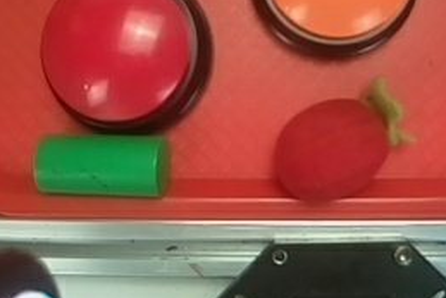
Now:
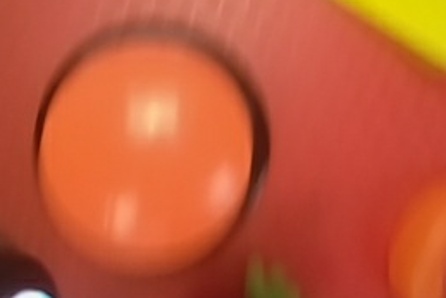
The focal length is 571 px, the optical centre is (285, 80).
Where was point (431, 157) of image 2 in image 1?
out of view
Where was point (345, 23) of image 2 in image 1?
out of view
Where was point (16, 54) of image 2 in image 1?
out of view
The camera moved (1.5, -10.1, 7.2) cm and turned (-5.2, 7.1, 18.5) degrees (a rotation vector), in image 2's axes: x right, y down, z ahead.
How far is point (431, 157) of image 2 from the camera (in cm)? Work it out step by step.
Same point in image 1: out of view, so can't triangulate
Estimated depth ≈ 23.2 cm
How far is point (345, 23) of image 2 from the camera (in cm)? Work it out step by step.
Same point in image 1: out of view, so can't triangulate
Estimated depth ≈ 22.8 cm
